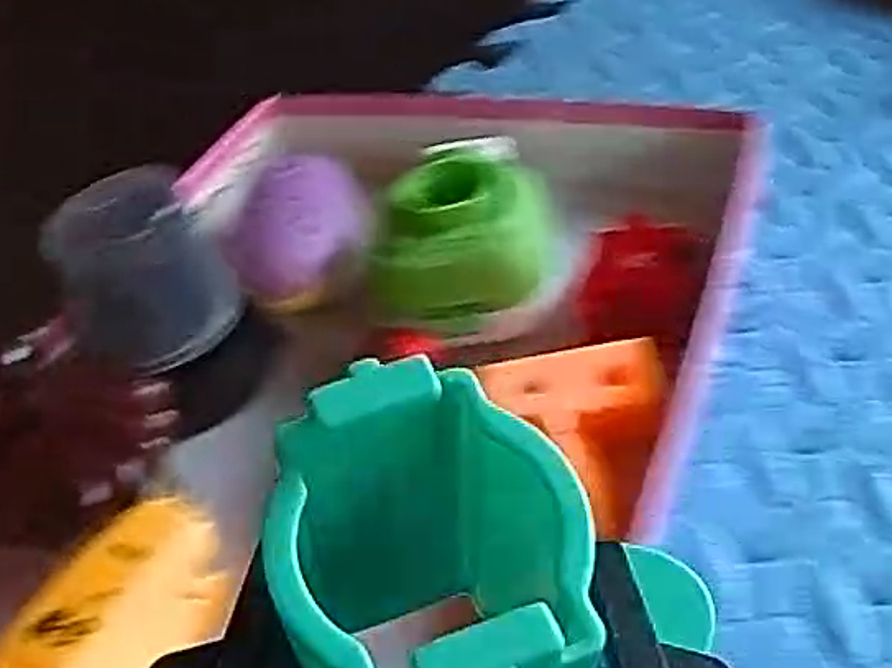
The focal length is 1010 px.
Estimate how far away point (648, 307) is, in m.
0.27
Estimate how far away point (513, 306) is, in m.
0.27
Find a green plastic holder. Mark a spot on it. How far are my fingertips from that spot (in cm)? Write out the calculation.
Where the fingertips would meet: at (443, 577), depth ≈ 12.9 cm
Green plastic holder: at (436, 519), depth ≈ 11.1 cm
Ahead = object depth − fingertip depth = 11.1 − 12.9 = -1.8 cm
Right of the fingertips ≈ -0.1 cm
Down from the fingertips ≈ -1.2 cm
Total distance = √(ahead² + right² + down²) = √((-1.8)² + (-0.1)² + (-1.2)²) = 2.2 cm
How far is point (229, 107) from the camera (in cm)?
49.0
